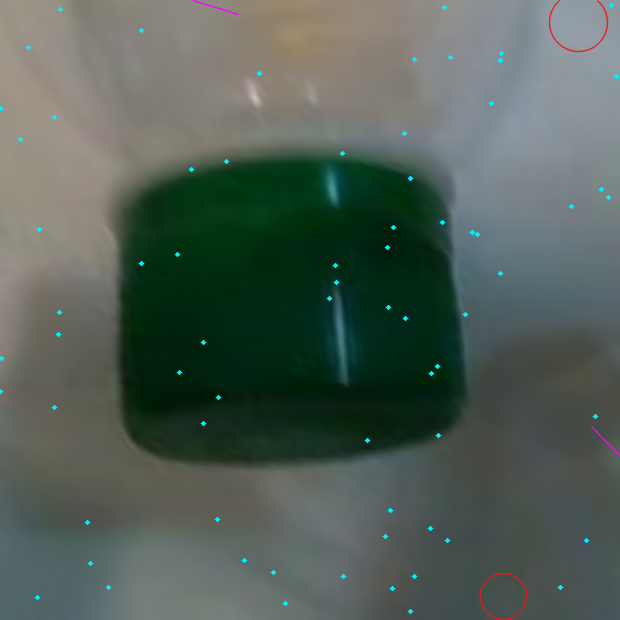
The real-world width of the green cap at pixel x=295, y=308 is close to 1.2 inches.
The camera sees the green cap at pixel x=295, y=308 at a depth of 3.7 inches.
